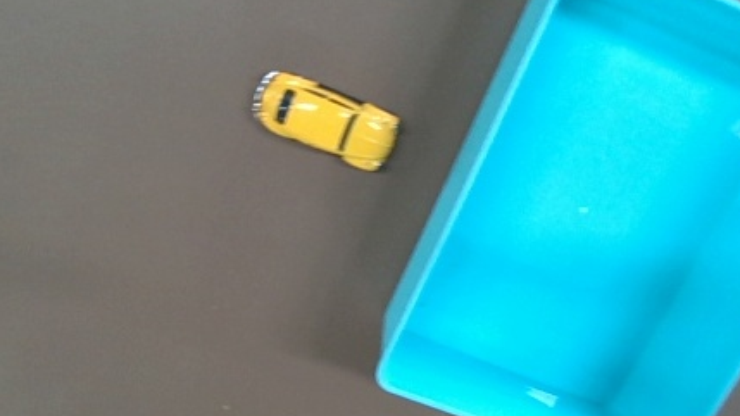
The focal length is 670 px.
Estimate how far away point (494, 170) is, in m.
0.530
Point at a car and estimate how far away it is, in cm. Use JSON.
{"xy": [325, 121], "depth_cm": 48.7}
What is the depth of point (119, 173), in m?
0.540
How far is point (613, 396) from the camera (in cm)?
58.0
